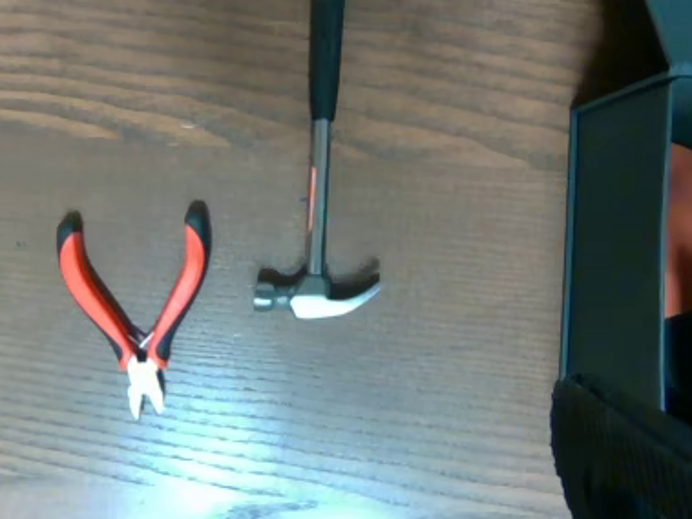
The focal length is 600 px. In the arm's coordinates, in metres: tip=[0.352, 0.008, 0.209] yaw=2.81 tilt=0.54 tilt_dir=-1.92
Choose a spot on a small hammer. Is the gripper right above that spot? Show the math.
Small hammer: at (318, 298)
Going straight down, the gripper lands at: (261, 290)
Offset right in the image ≈ 0.029 m
Offset up in the image ≈ -0.004 m
Image right, in the arm's axes = (cos(yaw), sin(yaw)) = (cos(2.81), sin(2.81)) = (-0.946, 0.326)
Image up, in the arm's axes = (-sin(yaw), cos(yaw)) = (-0.326, -0.946)
Move = offset right × image right + offset up × image up = 0.029 × (-0.946, 0.326) + (-0.004) × (-0.326, -0.946) = (-0.026, 0.013) m
New position = tip + move = (0.352, 0.008) + (-0.026, 0.013) = (0.326, 0.021) m
Distance to move = √((-0.026)² + 0.013²) = 0.029 m
Lined up (within 0.02 m)? 0.029 ≥ 0.02, so no
